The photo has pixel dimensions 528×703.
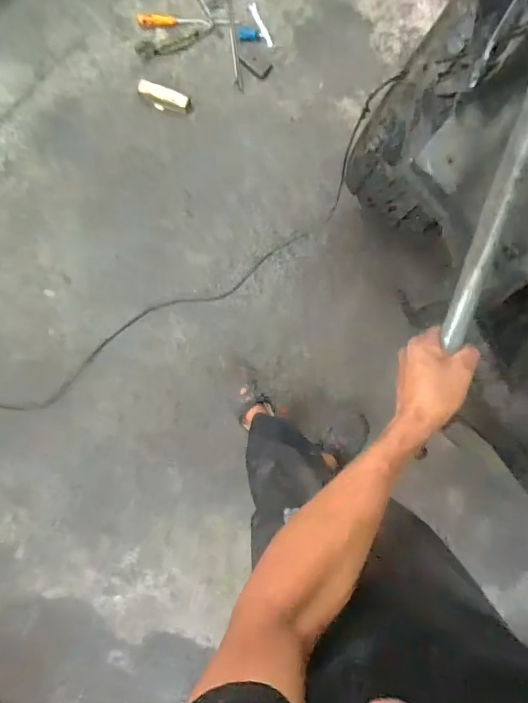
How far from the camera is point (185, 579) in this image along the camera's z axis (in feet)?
4.44

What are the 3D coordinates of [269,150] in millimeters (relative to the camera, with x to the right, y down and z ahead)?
(16, -601, 1293)

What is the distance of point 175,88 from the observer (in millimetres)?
1305

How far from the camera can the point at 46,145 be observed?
131.8 centimetres

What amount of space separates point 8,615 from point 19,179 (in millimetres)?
1319

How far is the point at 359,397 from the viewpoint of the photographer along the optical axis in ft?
4.17

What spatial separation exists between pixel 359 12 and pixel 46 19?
938 millimetres

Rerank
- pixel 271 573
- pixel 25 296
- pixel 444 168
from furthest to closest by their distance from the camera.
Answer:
pixel 25 296, pixel 444 168, pixel 271 573

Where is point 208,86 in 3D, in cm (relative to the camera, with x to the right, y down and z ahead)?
(-16.7, -80.0, 130.3)

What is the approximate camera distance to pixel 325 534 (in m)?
0.40

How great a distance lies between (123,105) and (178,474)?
1123 mm

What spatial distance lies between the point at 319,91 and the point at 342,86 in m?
0.07

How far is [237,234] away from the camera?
1.30 metres

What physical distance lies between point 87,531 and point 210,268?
34.02 inches

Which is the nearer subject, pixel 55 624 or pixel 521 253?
pixel 521 253

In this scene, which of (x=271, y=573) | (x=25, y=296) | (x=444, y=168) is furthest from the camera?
(x=25, y=296)

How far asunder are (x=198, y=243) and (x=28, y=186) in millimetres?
531

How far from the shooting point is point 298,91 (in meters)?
1.28

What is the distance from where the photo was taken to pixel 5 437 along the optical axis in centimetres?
127.0

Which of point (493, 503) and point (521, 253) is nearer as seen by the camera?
point (521, 253)

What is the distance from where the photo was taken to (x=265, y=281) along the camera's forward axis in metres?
1.31

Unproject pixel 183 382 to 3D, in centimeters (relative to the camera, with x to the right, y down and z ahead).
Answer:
(-23.8, 9.2, 128.5)
